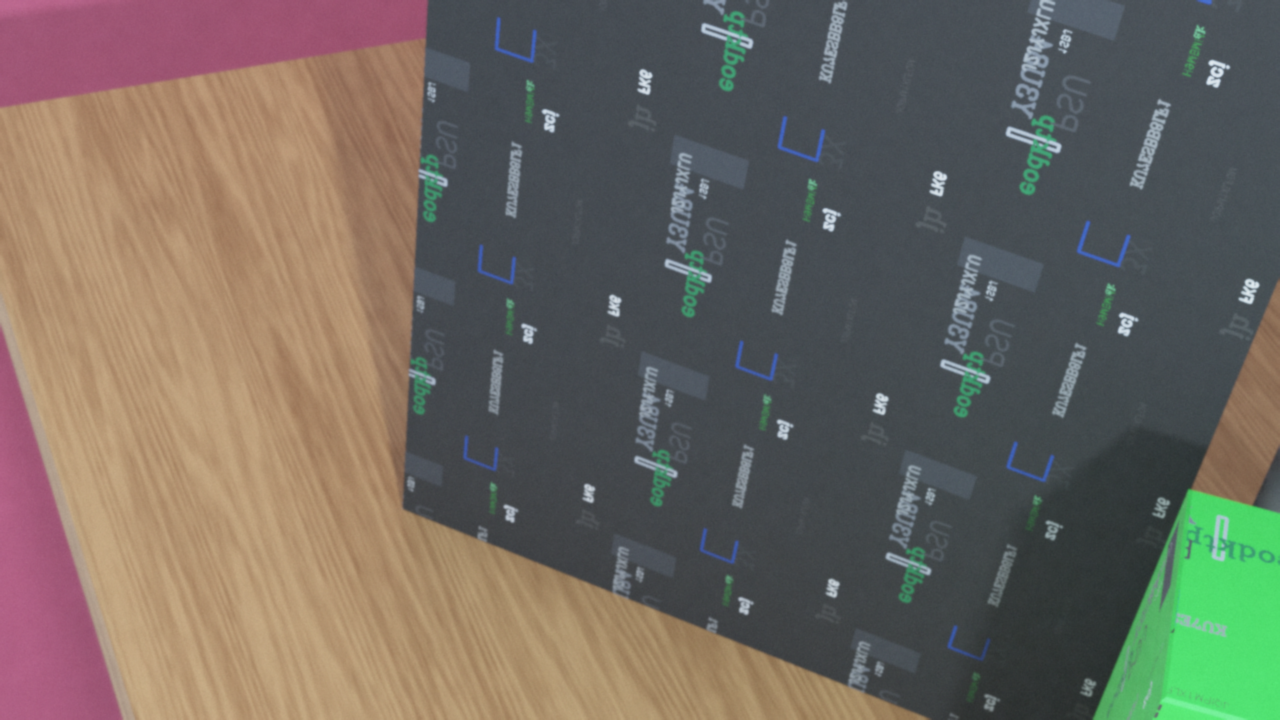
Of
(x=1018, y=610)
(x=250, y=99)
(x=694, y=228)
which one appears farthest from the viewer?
(x=250, y=99)

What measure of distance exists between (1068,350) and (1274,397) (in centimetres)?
25.2

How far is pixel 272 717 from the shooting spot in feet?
2.124

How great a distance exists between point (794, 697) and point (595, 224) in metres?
0.165

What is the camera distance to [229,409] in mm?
729

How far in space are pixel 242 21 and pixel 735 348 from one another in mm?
538

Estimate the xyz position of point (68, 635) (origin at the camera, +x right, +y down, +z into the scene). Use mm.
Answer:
(-335, 161, 1334)

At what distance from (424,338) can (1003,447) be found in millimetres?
170

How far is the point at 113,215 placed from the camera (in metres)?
0.787

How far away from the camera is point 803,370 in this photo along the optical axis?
0.600 metres

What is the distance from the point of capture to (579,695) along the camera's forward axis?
2.179 feet

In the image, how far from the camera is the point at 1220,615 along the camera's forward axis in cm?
49.3

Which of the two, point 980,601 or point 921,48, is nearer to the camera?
point 921,48

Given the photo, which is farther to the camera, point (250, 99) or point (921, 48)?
point (250, 99)

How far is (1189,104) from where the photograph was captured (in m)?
0.502

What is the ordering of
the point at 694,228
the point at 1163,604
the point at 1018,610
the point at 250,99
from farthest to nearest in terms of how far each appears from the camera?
1. the point at 250,99
2. the point at 1018,610
3. the point at 694,228
4. the point at 1163,604

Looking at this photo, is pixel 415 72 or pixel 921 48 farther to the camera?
pixel 415 72

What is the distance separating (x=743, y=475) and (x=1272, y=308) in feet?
0.898

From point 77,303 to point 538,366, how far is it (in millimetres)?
197

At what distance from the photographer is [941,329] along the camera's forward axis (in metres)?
0.572

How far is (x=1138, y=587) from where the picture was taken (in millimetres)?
603

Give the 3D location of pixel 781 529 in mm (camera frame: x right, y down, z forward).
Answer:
(40, 48, 643)

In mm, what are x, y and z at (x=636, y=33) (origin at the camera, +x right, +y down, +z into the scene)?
(-1, -79, 550)
